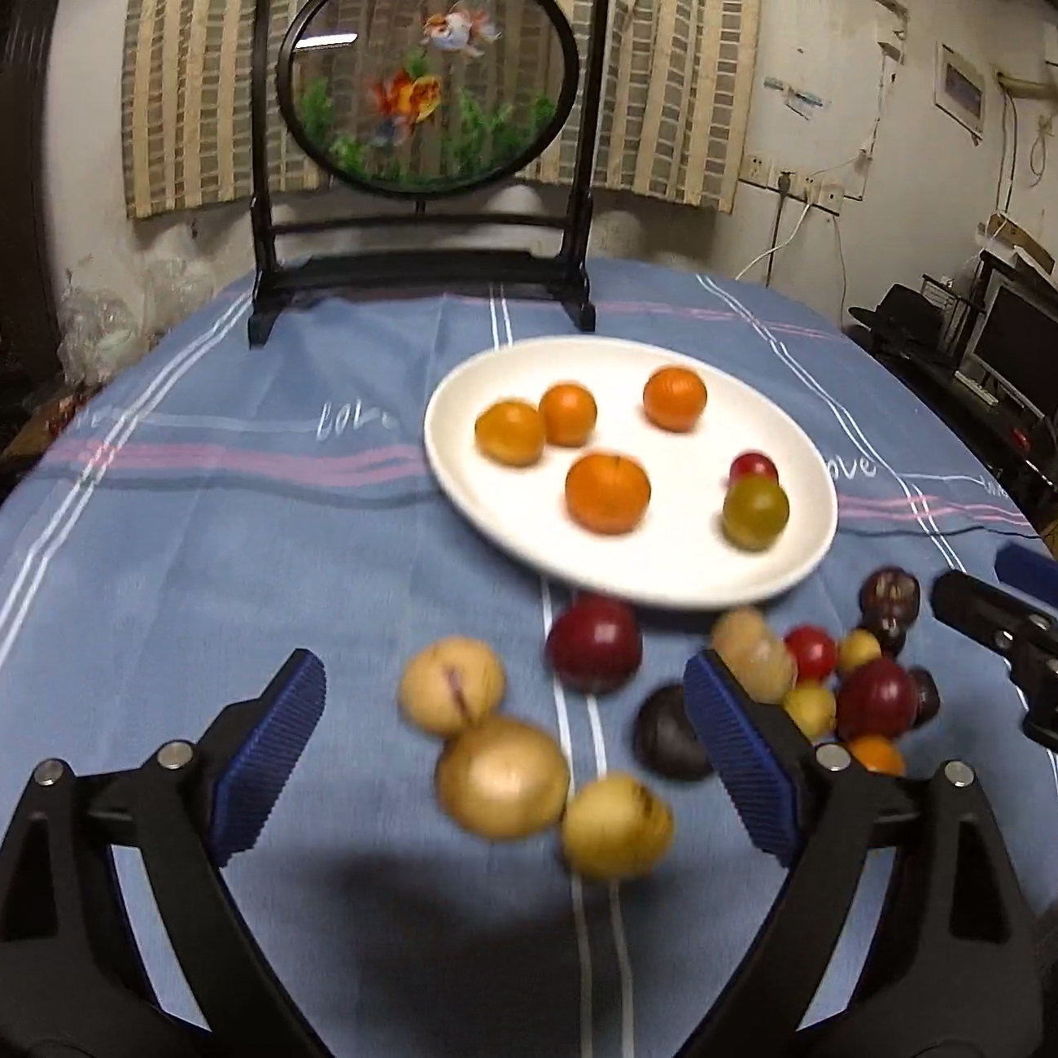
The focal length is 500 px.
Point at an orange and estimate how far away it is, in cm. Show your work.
Location: (608, 490)
Edges: (565, 493), (650, 493)
Size in the image = 650 − 565 = 85 px
Real size ≈ 4.3 cm
Distance from the camera = focal length × real size ÷ size in the image = 500 × 4.3 ÷ 85 = 25.3 cm
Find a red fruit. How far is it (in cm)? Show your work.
Location: (594, 640)
Edges: (561, 678), (632, 613)
Size in the image = √((632 − 561)² + (678 − 613)²) = 96 px
Real size ≈ 3.7 cm
Distance from the camera = focal length × real size ÷ size in the image = 500 × 3.7 ÷ 96 = 19.3 cm
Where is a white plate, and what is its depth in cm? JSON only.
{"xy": [675, 560], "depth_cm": 24.8}
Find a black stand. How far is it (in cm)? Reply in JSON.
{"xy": [558, 277], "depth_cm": 50.7}
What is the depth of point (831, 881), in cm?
4.1
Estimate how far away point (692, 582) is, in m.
0.238
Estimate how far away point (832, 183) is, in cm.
88.8
